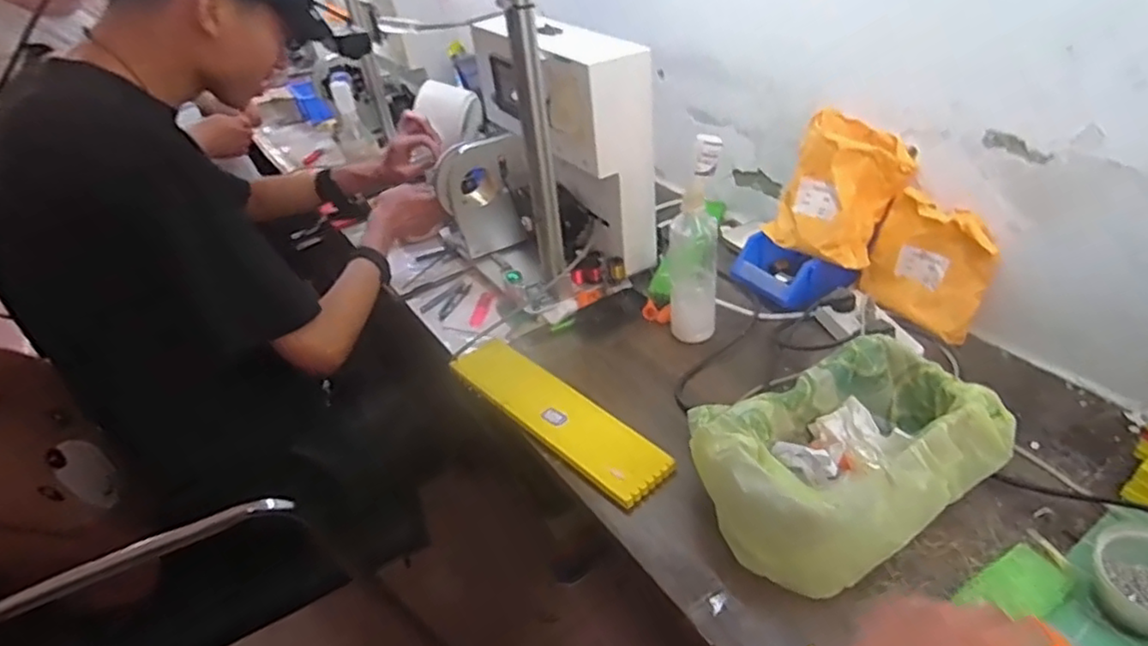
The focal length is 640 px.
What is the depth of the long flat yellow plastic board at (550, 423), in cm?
79.5
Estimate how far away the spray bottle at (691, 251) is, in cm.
85.4
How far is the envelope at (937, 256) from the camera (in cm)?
87.1
